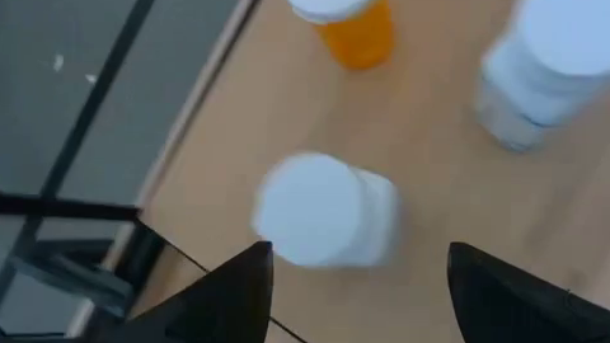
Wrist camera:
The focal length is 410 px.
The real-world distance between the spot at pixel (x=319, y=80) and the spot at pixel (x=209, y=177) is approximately 10.1 centimetres.
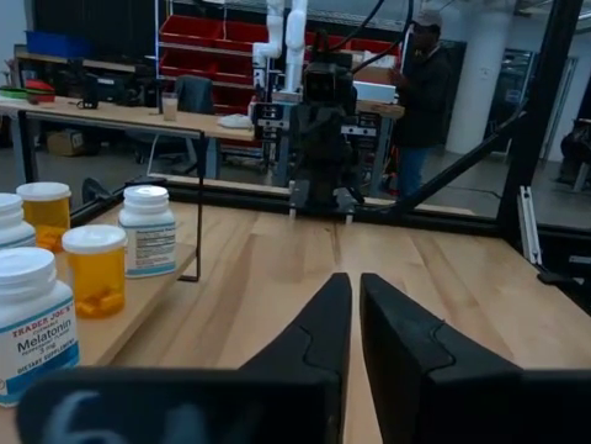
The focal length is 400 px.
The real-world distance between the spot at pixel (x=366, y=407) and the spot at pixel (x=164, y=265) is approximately 23.5 centimetres.
